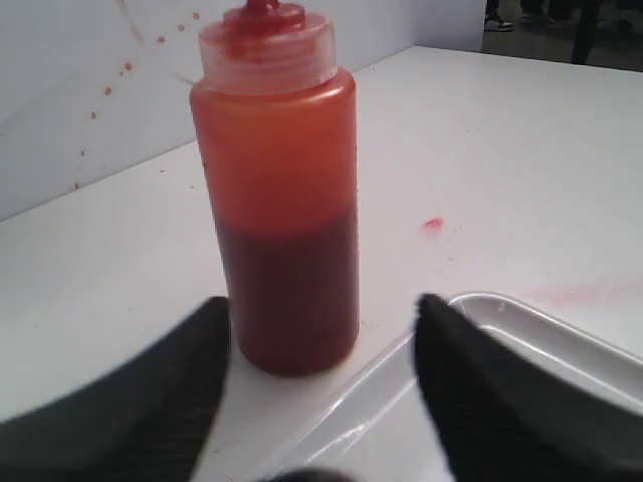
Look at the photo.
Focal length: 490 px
- point (69, 160) range from camera: 17.3 in.
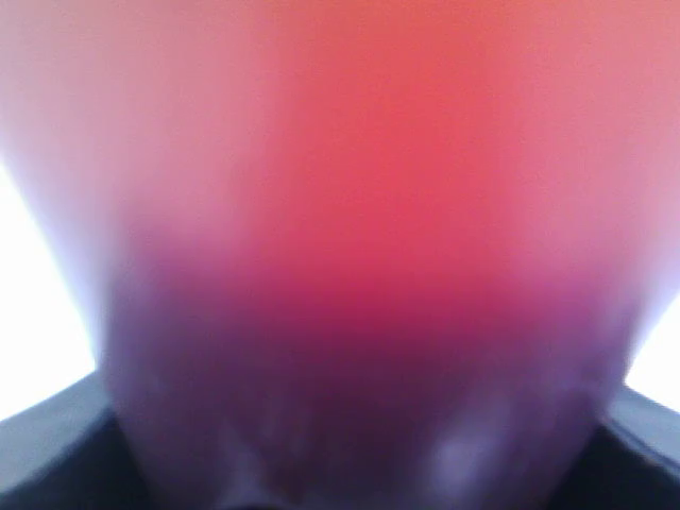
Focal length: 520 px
- point (20, 253) range from camera: 6.7 in.
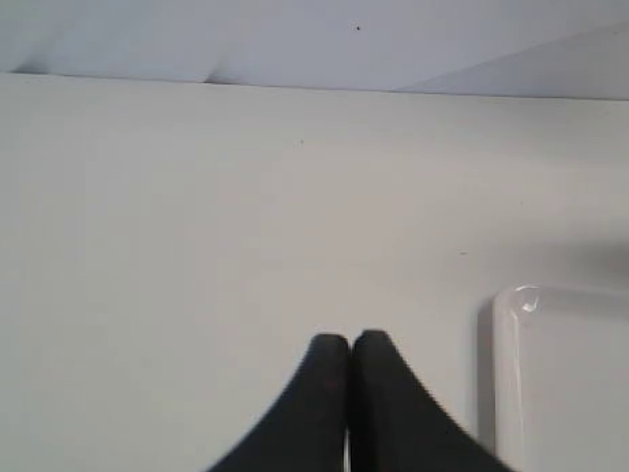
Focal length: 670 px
- point (366, 51) range from camera: 25.8 in.
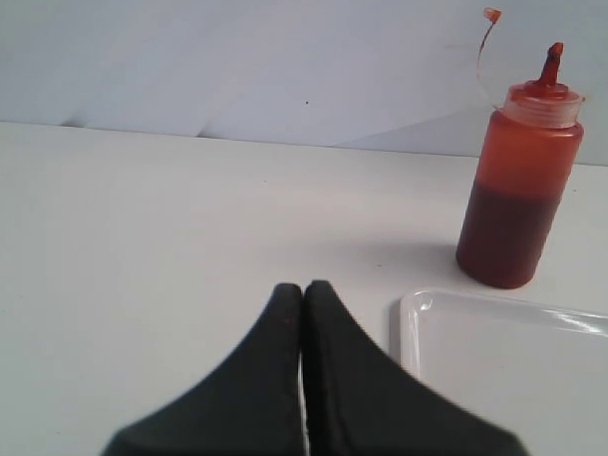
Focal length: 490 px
- point (444, 389) range from camera: 13.6 in.
